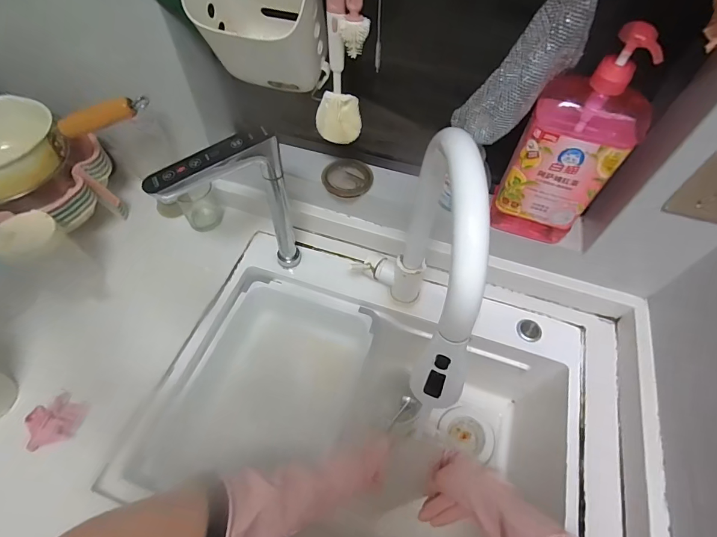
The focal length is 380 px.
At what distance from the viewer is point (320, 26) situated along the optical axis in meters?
0.450

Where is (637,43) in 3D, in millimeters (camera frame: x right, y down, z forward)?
(269, -217, 363)

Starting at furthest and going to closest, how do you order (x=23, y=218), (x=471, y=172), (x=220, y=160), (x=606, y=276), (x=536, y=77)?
(x=606, y=276)
(x=23, y=218)
(x=220, y=160)
(x=536, y=77)
(x=471, y=172)

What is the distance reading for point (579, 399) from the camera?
562 mm

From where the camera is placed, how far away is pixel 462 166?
0.918 feet

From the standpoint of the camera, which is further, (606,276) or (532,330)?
(606,276)

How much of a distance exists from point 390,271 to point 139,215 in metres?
0.498

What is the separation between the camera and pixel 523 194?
0.514 meters

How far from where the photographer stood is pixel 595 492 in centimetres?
52.4

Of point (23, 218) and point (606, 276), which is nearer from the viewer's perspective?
point (23, 218)

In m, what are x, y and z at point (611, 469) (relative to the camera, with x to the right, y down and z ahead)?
(0.346, 0.275, 0.517)

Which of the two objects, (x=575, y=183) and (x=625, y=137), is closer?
(x=625, y=137)

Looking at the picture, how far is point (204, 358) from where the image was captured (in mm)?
610

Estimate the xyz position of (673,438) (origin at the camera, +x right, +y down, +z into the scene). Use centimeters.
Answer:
(43.9, 23.8, 52.7)

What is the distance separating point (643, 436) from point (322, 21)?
653 millimetres

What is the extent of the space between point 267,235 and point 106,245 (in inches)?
11.73

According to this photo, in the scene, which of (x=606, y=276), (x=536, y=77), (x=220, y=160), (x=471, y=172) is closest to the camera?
(x=471, y=172)

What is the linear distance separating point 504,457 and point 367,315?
37.3cm

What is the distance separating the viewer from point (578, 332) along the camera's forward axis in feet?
2.051

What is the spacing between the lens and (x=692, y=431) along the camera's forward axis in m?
0.503

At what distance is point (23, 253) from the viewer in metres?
0.523

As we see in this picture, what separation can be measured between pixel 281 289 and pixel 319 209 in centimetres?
16.3

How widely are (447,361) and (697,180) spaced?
14.10 inches
